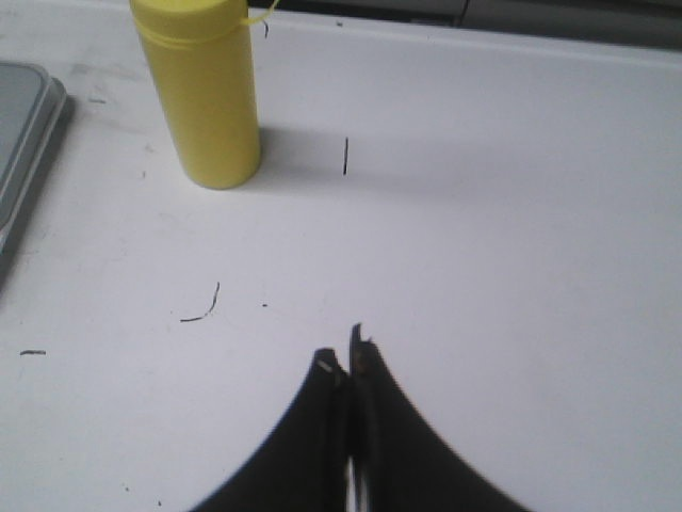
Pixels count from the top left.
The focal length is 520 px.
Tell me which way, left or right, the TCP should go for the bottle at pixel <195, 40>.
Left.
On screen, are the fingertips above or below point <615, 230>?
Below.
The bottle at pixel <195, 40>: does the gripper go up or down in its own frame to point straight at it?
Up.
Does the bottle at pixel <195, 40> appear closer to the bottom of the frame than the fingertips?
No.
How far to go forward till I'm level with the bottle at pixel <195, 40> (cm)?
Roughly 20.0 cm.
